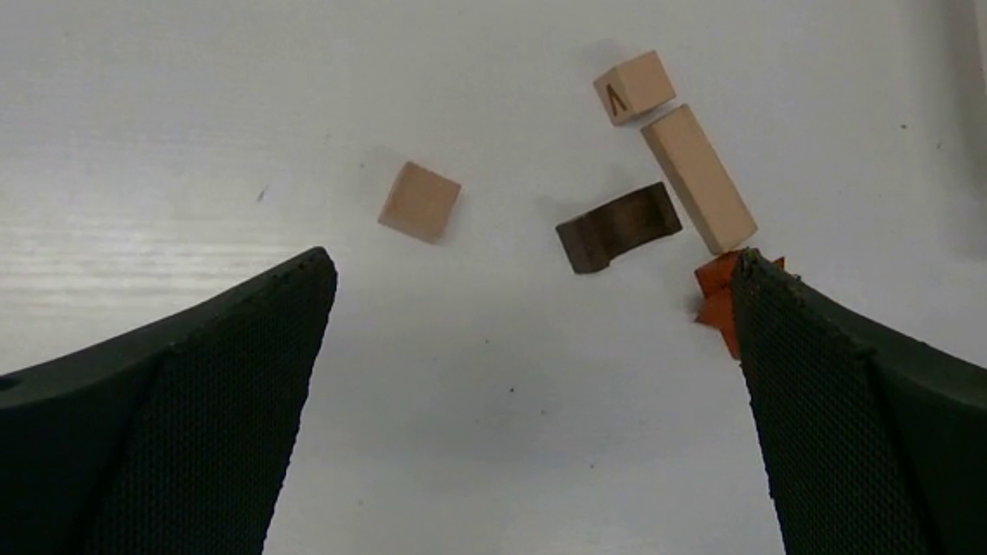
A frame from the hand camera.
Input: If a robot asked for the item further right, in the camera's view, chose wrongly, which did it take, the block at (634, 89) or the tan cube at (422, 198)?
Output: The tan cube.
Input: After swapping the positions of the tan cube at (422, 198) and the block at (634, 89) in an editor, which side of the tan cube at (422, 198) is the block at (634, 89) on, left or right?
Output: Left.
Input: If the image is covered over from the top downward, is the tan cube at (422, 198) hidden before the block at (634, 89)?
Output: No.
